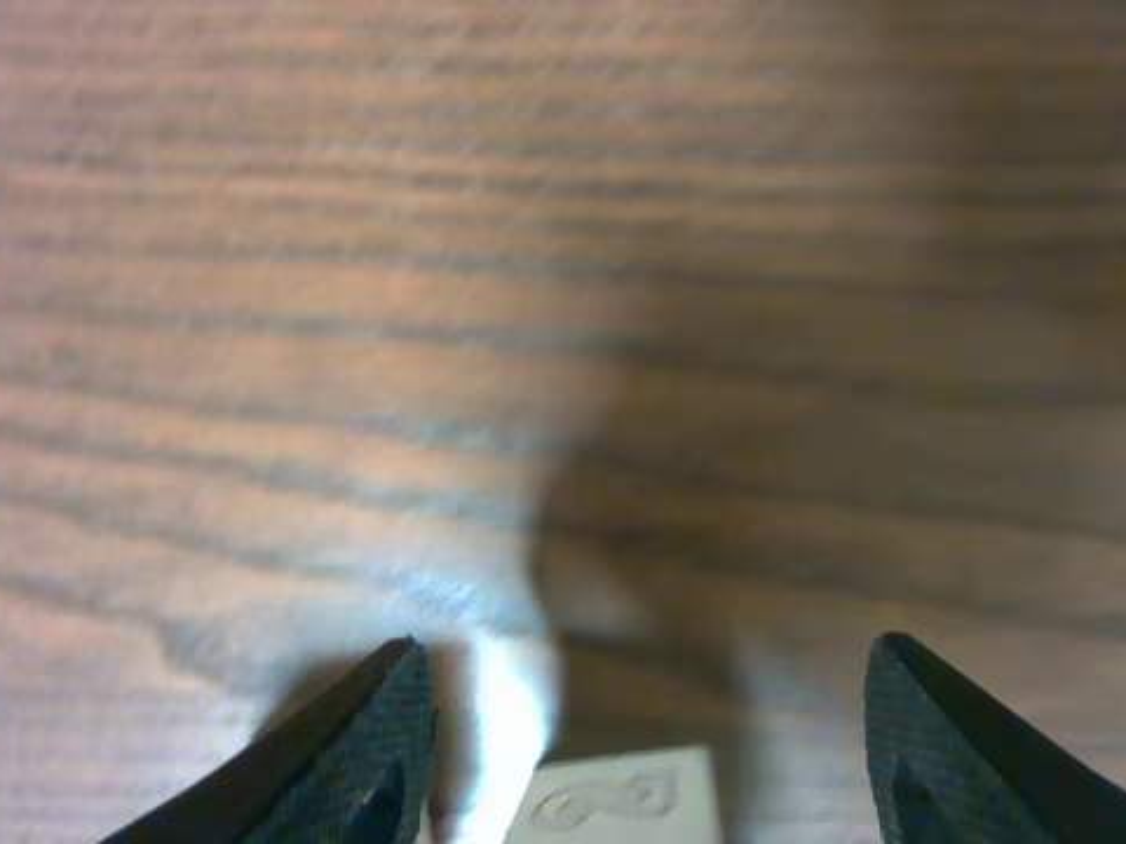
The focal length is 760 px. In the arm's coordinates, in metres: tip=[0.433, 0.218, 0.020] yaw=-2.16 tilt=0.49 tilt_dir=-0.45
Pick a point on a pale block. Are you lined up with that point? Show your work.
Pale block: pixel (625, 795)
Spot straight below the gripper: (650, 644)
Offset right in the image ≈ -0.005 m
Offset up in the image ≈ -0.024 m
Image right, in the arm's axes = (cos(yaw), sin(yaw)) = (cos(-2.16), sin(-2.16)) = (-0.556, -0.831)
Image up, in the arm's axes = (-sin(yaw), cos(yaw)) = (0.831, -0.556)
Move = offset right × image right + offset up × image up = -0.005 × (-0.556, -0.831) + (-0.024) × (0.831, -0.556) = (-0.017, 0.017) m
Target = tip + move = (0.433, 0.218) + (-0.017, 0.017) = (0.416, 0.235) m
Distance to move = √((-0.017)² + 0.017²) = 0.024 m
Lined up (within 0.02 m)? 0.024 ≥ 0.02, so no
